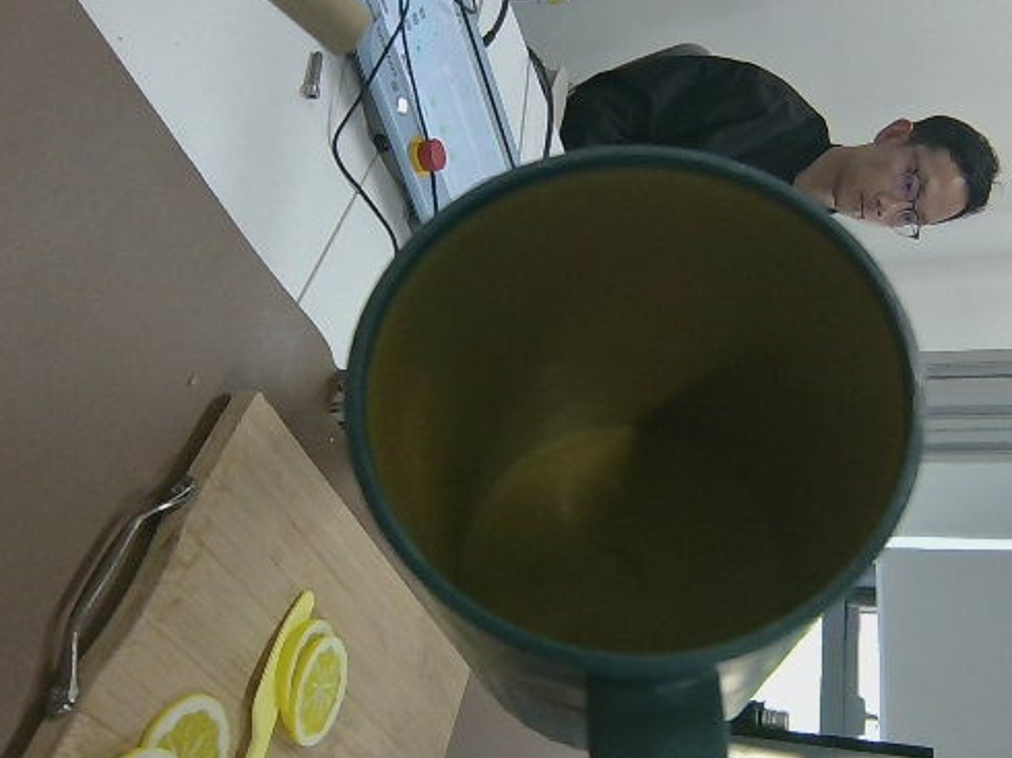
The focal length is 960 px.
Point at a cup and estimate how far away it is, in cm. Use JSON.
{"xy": [635, 395], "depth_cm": 17.6}
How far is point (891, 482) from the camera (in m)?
0.11
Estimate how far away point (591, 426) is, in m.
0.18
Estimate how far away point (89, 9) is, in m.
0.57
